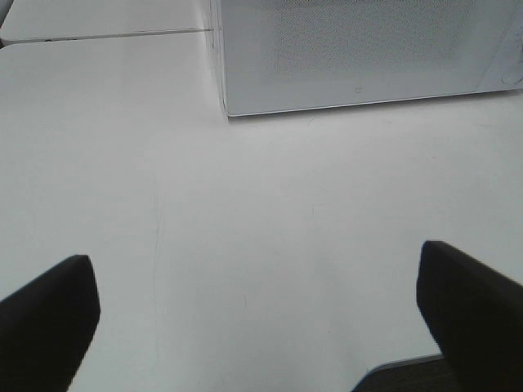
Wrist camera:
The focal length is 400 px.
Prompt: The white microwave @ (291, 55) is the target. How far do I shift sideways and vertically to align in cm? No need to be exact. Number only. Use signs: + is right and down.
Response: +4, -4

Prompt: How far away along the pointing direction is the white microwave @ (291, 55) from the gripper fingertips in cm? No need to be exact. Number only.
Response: 39

